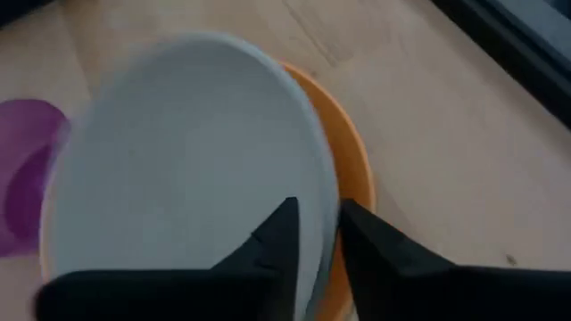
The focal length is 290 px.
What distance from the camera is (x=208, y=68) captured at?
0.14m

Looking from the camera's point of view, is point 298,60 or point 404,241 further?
point 298,60

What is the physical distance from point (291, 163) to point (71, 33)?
1.068 feet

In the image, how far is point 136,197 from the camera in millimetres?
151

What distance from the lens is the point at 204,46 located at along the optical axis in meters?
0.14

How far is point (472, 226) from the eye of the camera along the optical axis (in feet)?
0.62

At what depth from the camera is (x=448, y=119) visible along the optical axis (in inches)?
8.49

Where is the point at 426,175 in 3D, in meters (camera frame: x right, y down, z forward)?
(0.100, 0.010, 0.205)

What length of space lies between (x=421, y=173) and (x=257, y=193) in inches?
5.17

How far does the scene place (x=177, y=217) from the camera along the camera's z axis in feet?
0.48

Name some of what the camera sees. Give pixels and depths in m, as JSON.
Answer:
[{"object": "orange bowl", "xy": [353, 178], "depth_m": 0.142}]

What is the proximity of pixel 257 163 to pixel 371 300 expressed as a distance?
8.1cm

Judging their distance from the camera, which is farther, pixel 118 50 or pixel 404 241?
pixel 118 50

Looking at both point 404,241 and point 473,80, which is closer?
point 404,241

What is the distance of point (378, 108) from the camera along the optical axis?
0.23 m

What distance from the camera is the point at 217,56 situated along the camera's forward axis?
135mm

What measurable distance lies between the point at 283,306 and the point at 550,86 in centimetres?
24.3

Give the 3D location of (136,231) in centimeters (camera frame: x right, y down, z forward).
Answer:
(-7.6, 3.6, 14.7)
